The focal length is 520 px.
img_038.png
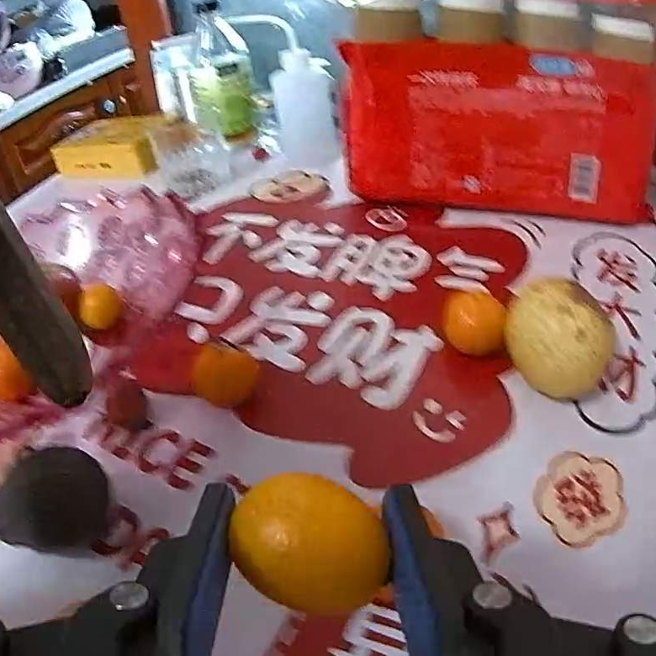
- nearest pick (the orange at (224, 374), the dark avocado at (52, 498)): dark avocado
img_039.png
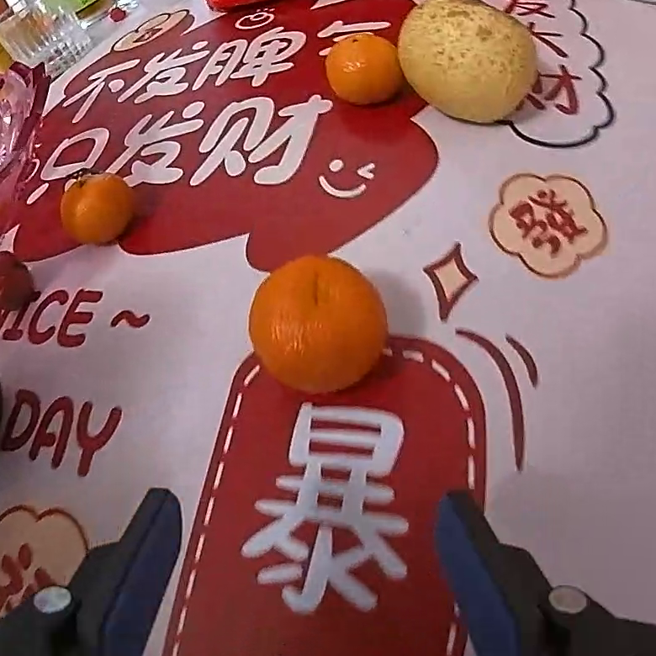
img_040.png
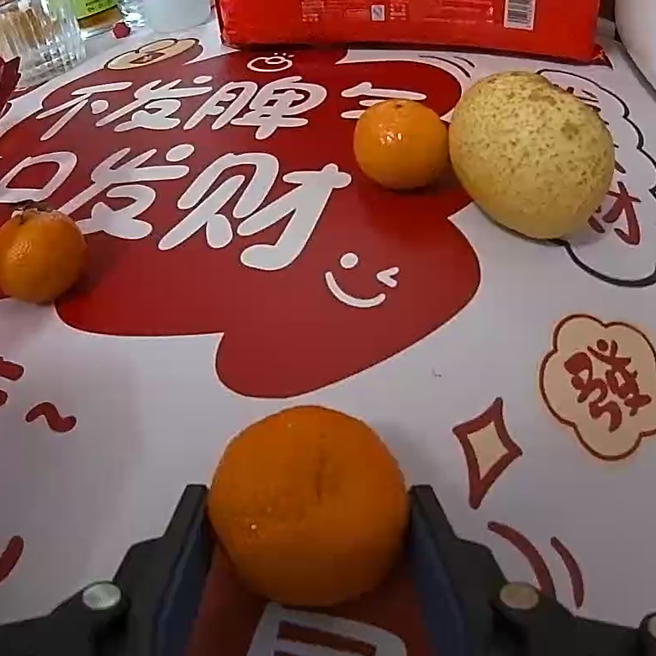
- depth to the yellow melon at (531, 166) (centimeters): 16
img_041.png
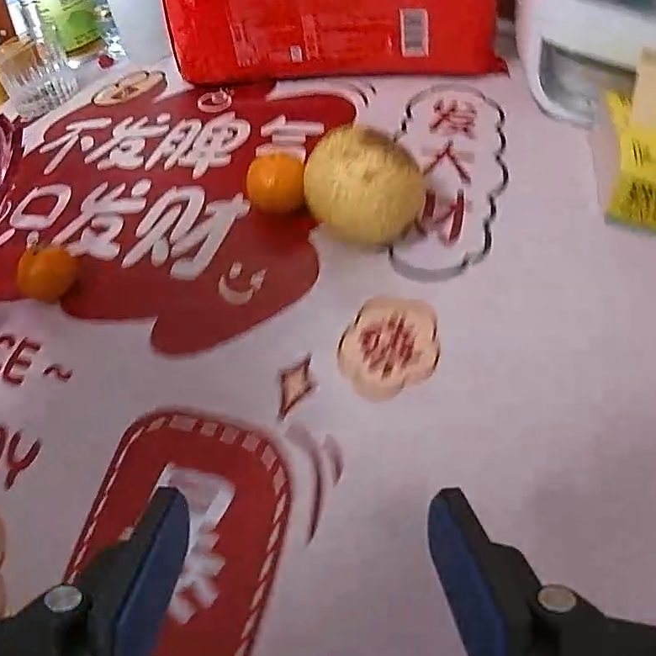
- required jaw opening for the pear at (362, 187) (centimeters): 7
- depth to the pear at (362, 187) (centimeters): 25
